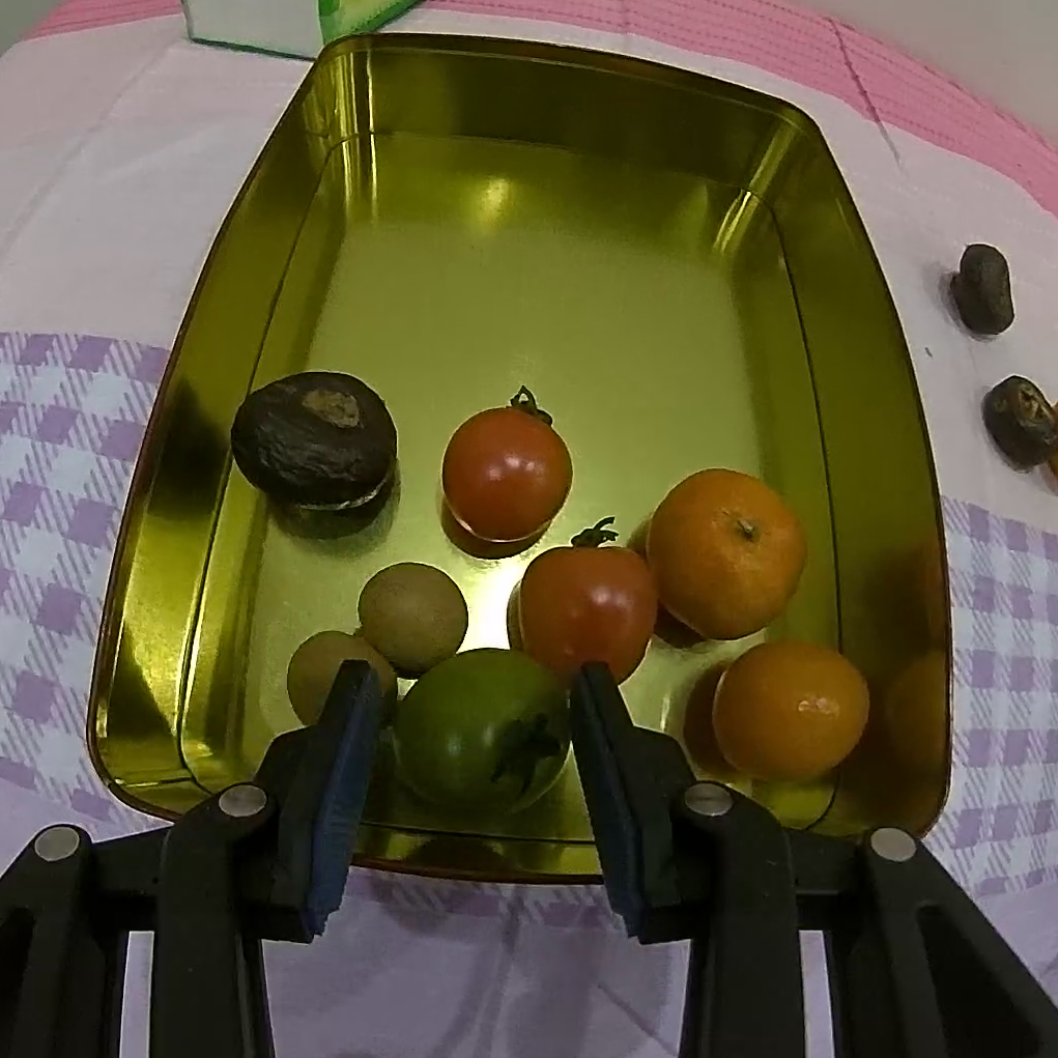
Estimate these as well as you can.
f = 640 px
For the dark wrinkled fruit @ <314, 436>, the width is 4 cm.
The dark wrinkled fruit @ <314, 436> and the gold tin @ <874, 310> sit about 15 cm from each other.
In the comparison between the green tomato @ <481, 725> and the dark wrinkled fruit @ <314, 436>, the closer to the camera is the green tomato.
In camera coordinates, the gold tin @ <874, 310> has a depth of 15 cm.
